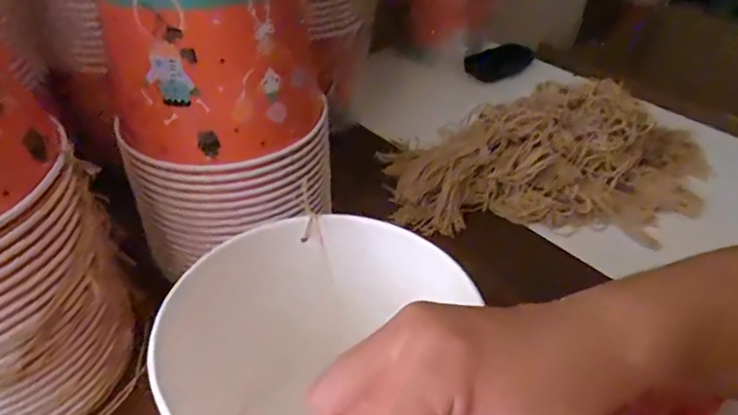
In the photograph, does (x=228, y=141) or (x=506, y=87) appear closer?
(x=228, y=141)

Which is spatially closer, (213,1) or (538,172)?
(213,1)

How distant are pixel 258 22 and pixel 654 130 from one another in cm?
44.5

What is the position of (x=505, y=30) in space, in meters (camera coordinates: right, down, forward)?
(0.195, -0.252, 0.773)

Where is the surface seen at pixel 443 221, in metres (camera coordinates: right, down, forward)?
(0.072, 0.013, 0.520)

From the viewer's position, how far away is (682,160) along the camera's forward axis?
0.58 m

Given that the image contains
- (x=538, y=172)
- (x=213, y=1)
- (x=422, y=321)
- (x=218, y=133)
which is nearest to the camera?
(x=422, y=321)

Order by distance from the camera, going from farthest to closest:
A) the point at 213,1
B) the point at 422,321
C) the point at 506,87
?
the point at 506,87, the point at 213,1, the point at 422,321

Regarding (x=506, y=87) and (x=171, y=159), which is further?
(x=506, y=87)

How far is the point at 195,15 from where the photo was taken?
0.32 m

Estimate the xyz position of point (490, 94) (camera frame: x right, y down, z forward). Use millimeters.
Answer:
(181, -169, 807)

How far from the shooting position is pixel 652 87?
76.9 cm

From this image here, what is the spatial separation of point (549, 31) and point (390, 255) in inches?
21.44

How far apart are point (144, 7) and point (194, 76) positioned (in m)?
0.05

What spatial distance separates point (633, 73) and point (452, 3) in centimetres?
27.8

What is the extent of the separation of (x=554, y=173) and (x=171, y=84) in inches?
14.23

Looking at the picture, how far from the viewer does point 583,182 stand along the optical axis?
21.23 inches

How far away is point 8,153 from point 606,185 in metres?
0.50

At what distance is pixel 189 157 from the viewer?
0.37 meters

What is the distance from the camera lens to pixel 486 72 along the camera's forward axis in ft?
2.70

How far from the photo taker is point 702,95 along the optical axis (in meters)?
0.76

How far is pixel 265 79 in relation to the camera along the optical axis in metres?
0.36

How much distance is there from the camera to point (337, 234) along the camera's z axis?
1.088 ft
